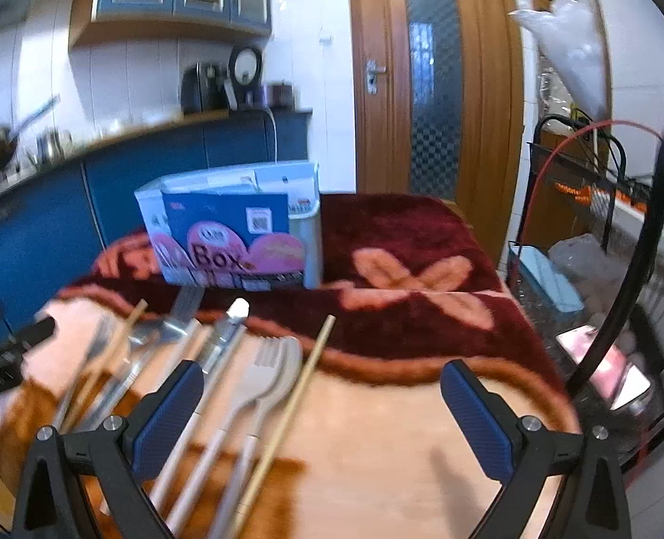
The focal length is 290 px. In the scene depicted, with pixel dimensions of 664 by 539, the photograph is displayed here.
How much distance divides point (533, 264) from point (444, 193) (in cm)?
106.3

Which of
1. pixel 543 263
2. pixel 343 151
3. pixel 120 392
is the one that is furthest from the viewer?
pixel 343 151

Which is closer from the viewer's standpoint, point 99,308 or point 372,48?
point 99,308

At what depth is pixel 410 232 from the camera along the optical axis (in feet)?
1.255

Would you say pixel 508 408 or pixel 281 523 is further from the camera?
pixel 281 523

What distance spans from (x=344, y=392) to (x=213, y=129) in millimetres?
1045

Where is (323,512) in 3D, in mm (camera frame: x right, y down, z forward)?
(-3, 119, 104)

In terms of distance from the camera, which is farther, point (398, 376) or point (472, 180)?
point (472, 180)

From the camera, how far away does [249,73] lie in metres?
1.327

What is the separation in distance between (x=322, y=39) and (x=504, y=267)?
1.596 metres

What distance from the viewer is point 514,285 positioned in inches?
16.01

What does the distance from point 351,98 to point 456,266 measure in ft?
4.477

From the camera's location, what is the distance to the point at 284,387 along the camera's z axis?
17.4 cm

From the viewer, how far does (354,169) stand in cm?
153.8

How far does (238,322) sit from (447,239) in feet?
0.921

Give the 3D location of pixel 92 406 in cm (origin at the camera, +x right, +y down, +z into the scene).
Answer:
(-18.3, 10.3, 14.4)

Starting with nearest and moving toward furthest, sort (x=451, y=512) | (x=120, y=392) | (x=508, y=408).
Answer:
(x=508, y=408)
(x=451, y=512)
(x=120, y=392)

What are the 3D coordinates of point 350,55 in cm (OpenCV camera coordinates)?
(10.6, -112.3, 120.6)

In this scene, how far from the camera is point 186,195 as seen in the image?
0.715 ft

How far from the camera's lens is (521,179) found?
3.784 feet

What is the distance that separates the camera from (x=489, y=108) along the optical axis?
3.516 ft

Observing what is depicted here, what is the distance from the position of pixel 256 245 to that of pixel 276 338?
0.272 ft

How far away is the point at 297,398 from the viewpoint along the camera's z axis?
17.0 cm
